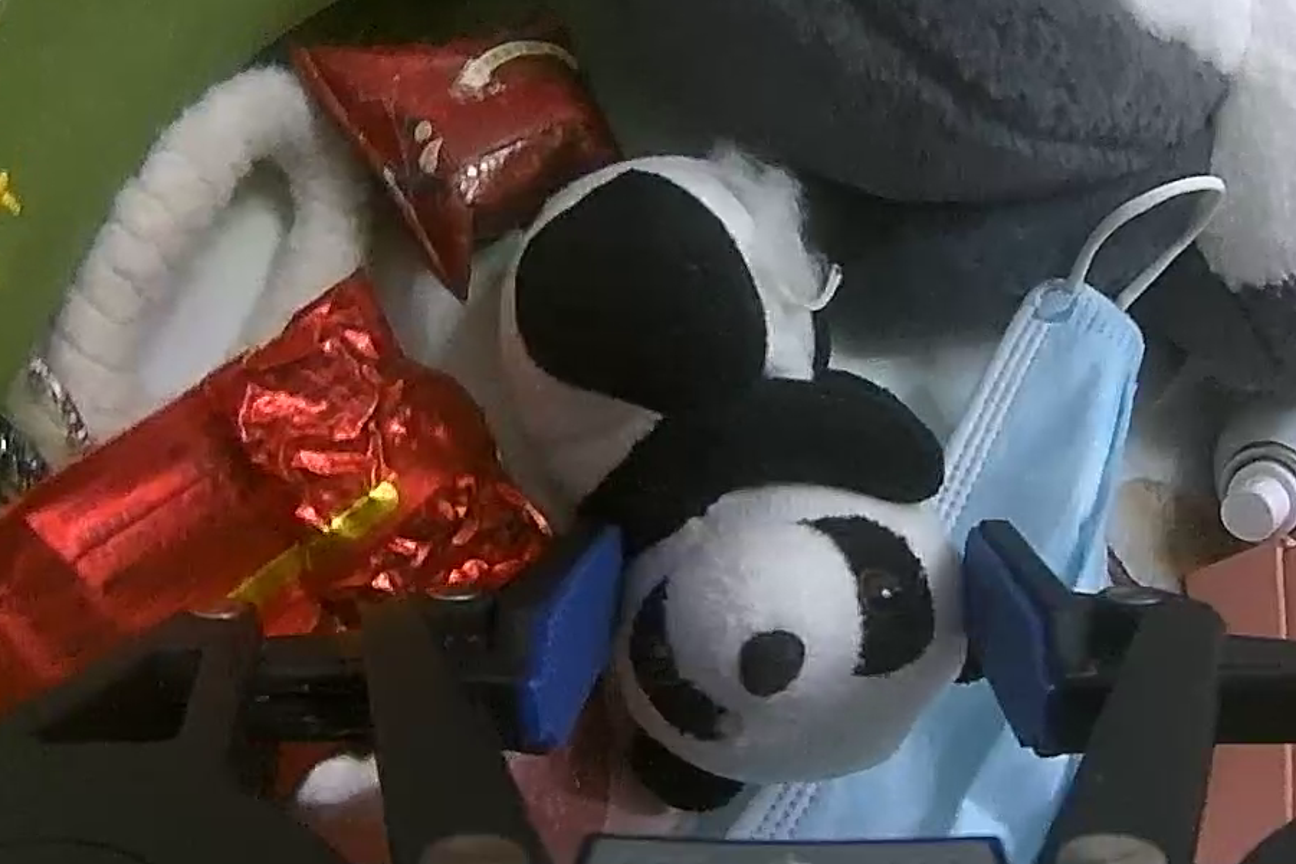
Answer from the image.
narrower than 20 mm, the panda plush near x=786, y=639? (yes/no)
no

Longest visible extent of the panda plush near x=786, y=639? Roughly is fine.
about 91 mm

